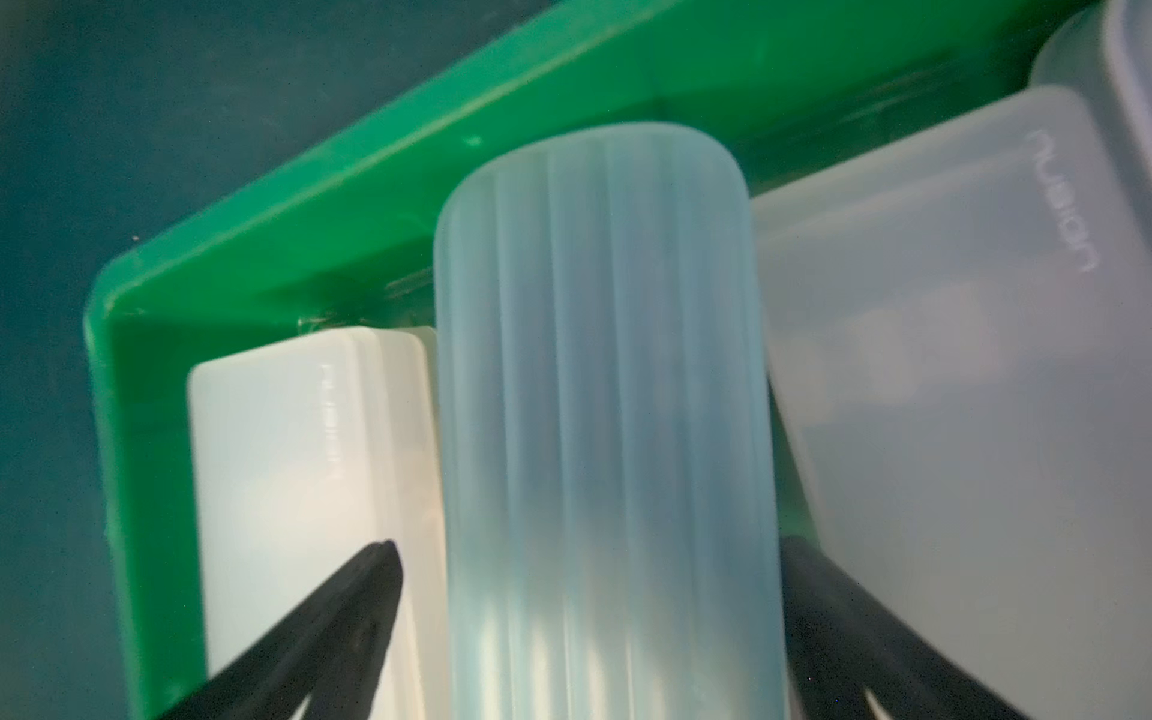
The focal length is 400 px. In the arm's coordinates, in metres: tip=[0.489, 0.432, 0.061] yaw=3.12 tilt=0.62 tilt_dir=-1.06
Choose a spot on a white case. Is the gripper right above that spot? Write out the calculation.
White case: pixel (298, 448)
Where the gripper would land: (618, 517)
Offset right in the image ≈ -0.075 m
Offset up in the image ≈ 0.025 m
Image right, in the arm's axes = (cos(yaw), sin(yaw)) = (cos(3.12), sin(3.12)) = (-1.000, 0.022)
Image up, in the arm's axes = (-sin(yaw), cos(yaw)) = (-0.022, -1.000)
Move = offset right * image right + offset up * image up = -0.075 * (-1.000, 0.022) + 0.025 * (-0.022, -1.000) = (0.074, -0.027) m
Goal = tip + move = (0.489, 0.432) + (0.074, -0.027) = (0.563, 0.405) m
Length of the move = sqrt(0.074^2 + (-0.027)^2) = 0.079 m
Lined up (within 0.02 m)? 0.079 >= 0.02, so no
